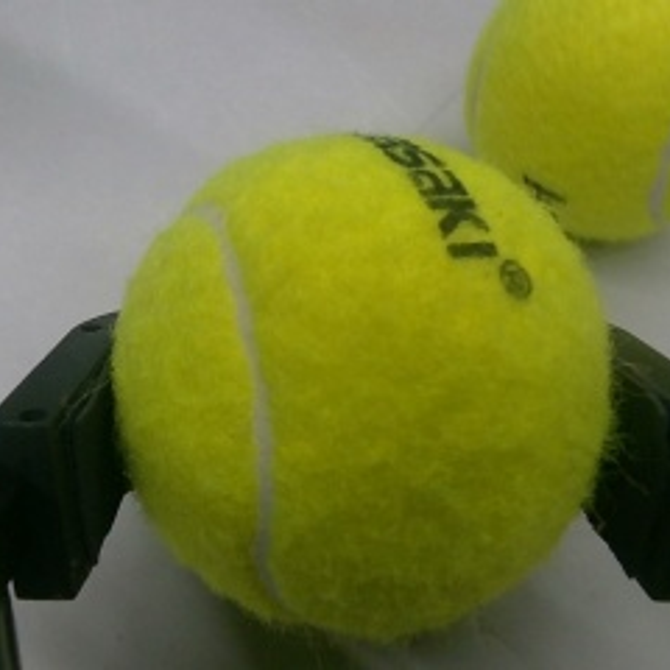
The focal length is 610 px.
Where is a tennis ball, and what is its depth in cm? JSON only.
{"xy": [361, 355], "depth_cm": 4.9}
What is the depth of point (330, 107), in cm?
18.6
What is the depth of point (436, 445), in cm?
5.0
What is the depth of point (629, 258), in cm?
15.3
